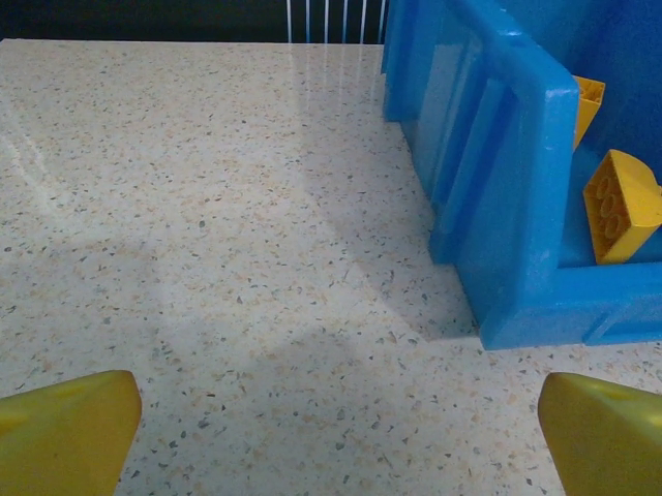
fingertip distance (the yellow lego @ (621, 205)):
7.9 inches
